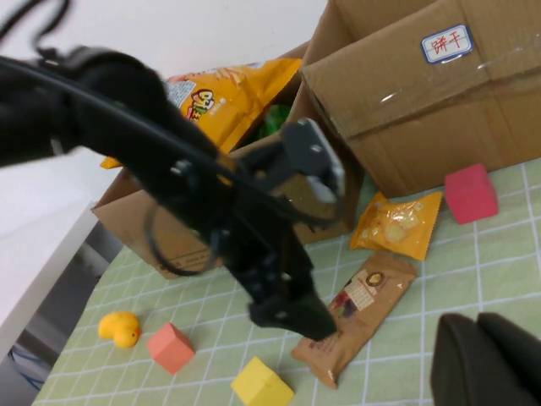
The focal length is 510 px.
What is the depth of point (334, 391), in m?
0.454
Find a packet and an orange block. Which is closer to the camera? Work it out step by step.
Packet: at (382, 279), depth: about 49.5 cm
Orange block: at (170, 347), depth: about 57.8 cm
Comparison: 49.5 < 57.8
Answer: packet
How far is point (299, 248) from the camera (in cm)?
40.3
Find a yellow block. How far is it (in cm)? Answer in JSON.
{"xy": [258, 386], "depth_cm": 45.7}
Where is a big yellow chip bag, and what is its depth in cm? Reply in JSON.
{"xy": [224, 99], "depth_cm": 57.5}
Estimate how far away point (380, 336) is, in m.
0.467
